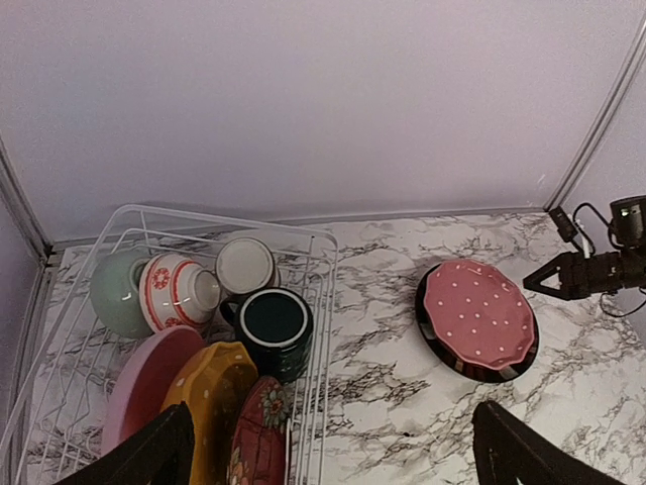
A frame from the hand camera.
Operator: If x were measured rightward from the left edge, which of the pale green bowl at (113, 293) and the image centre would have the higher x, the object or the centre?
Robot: the centre
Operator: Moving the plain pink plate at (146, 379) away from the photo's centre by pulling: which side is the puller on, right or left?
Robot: left
